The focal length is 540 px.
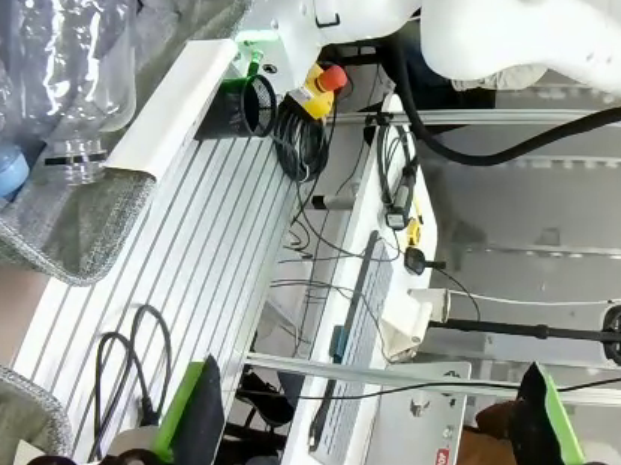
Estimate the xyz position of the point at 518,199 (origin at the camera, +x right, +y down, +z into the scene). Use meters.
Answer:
(1.120, -0.182, 2.779)

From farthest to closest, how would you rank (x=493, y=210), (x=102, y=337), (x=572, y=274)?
(x=493, y=210) > (x=572, y=274) > (x=102, y=337)

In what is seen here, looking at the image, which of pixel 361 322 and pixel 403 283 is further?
pixel 403 283

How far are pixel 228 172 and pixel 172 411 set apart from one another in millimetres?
702

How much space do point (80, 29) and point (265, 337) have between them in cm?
69.3

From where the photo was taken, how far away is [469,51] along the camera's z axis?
0.59 meters

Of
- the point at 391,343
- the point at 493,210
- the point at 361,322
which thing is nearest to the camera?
the point at 361,322

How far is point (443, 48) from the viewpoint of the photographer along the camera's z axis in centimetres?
59.5

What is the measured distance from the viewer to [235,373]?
829mm

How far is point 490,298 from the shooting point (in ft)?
8.25

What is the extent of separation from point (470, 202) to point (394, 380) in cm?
228.3

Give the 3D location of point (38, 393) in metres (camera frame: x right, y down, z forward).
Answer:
(-0.128, 0.074, 0.224)

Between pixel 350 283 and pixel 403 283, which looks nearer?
pixel 350 283

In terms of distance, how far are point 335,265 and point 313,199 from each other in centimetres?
17.4

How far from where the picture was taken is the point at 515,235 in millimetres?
2688

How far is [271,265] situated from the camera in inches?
36.10

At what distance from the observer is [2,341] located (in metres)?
0.32

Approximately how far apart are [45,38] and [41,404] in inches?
9.44

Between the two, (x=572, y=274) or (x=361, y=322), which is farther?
(x=572, y=274)

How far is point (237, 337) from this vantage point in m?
0.83

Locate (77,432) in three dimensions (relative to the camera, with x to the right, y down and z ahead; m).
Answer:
(-0.257, 0.217, 0.529)

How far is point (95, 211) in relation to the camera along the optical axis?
12.70 inches

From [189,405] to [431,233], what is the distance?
1431 mm
